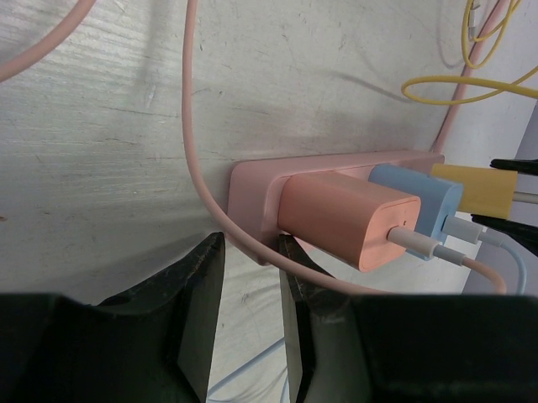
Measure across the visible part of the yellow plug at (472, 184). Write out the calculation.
Real span ≈ 2.6 cm
Endpoints: (469, 213), (475, 168)
Span in pixels = √((475 − 469)² + (213 − 168)²) = 45 px
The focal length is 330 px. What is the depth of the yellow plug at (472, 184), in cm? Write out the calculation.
Distance = focal length × real span / span in pixels = 330 × 2.6 / 45 = 19.1 cm
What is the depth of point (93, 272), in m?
0.123
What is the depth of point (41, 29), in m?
0.090
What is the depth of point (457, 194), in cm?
17.1
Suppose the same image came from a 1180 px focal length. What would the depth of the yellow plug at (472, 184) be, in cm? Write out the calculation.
Distance = focal length × real span / span in pixels = 1180 × 2.6 / 45 = 68.2 cm
